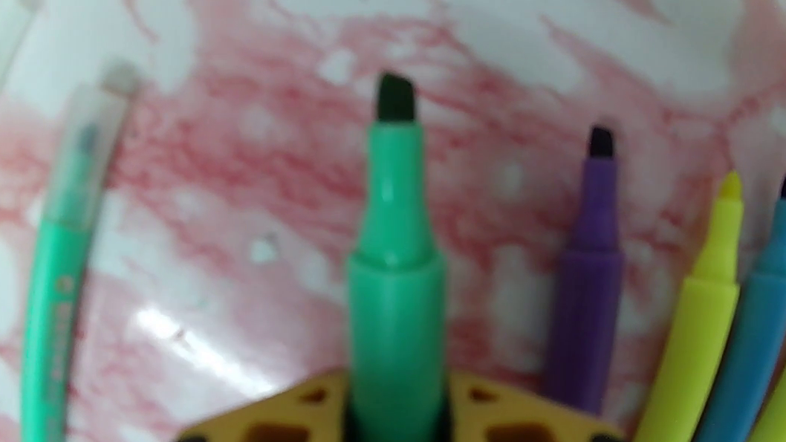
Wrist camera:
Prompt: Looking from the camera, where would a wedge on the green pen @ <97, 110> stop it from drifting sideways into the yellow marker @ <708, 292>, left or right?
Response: right

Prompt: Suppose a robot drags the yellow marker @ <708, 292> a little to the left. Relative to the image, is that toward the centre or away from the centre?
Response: toward the centre

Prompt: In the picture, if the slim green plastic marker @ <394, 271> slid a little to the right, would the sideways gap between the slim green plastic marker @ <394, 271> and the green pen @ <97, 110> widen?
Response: yes

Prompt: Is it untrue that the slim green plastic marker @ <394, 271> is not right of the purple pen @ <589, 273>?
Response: no

